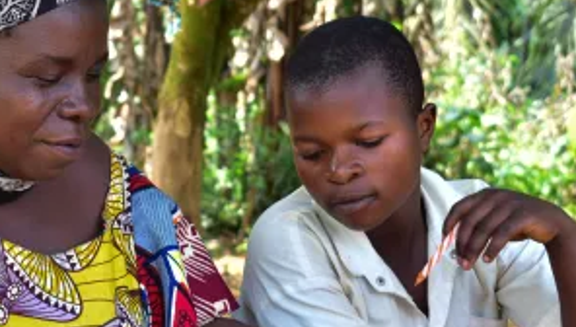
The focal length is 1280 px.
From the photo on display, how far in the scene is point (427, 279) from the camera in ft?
8.47

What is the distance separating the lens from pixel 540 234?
2309 millimetres

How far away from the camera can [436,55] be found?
32.4ft

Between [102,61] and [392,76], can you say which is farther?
[392,76]

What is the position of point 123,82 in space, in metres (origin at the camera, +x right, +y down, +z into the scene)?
(-1.01, -0.50, 7.79)

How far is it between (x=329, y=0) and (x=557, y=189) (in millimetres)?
2271

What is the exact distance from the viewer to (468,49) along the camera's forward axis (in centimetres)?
1070

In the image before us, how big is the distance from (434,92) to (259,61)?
6.21 feet

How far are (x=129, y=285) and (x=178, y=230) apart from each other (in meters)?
0.17

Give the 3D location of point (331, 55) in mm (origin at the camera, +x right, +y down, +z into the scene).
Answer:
(83, -206, 2453)

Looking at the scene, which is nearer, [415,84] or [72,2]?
[72,2]

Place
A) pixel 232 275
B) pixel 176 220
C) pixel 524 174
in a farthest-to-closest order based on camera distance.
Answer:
pixel 524 174
pixel 232 275
pixel 176 220

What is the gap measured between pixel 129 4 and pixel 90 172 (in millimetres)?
5496

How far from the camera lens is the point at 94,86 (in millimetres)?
2011

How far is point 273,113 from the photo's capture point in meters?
8.56

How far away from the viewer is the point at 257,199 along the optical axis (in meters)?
8.47

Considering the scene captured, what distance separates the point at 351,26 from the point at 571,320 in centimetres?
71

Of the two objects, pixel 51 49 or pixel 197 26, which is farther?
pixel 197 26

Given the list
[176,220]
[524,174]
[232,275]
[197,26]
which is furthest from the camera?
[524,174]

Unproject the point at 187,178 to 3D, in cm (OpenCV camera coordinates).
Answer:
(-49, 7, 617)

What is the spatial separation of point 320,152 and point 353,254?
227 mm

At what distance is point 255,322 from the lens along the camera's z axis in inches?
101

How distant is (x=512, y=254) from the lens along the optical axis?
8.50 ft
